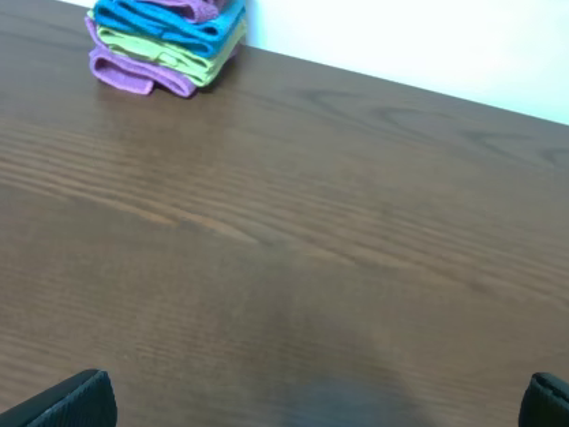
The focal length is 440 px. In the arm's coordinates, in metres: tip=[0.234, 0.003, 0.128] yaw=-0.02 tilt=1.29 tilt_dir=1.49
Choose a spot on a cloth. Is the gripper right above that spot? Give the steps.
Cloth: pixel (124, 72)
Where the gripper would land: below the picture
Error right in the picture ≈ -0.166 m
Error up in the picture ≈ 0.387 m
Picture right, in the arm's axes = (cos(yaw), sin(yaw)) = (cos(-0.02), sin(-0.02)) = (1.000, -0.020)
Picture up, in the arm's axes = (-sin(yaw), cos(yaw)) = (0.020, 1.000)
Move = error right · picture right + error up · picture up = -0.166 · (1.000, -0.020) + 0.387 · (0.020, 1.000) = (-0.158, 0.390) m
New position = tip + move = (0.234, 0.003) + (-0.158, 0.390) = (0.076, 0.393) m
Length of the move = √((-0.158)² + 0.390²) = 0.421 m
Lined up (within 0.02 m)? 0.421 ≥ 0.02, so no
